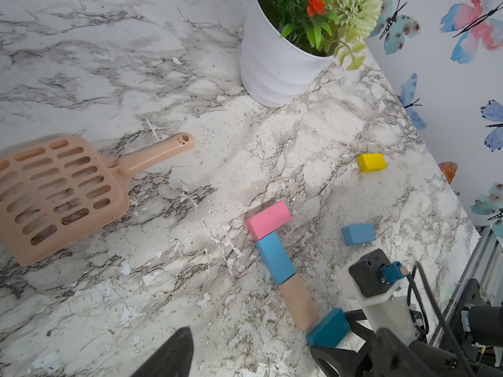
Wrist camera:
From the end effector fingertips to the spare blue block at 359,233 it is twelve inches.
From the end effector fingertips to the yellow block at 371,162 it is sixteen inches.
To line up with the tan slotted plastic scoop at 47,197, the gripper must shift left.
From the fingertips, the distance to the pink block at 267,218 comes to eight inches.
The remaining forward travel before the fingers are even with the tan slotted plastic scoop at 47,197 is five inches.
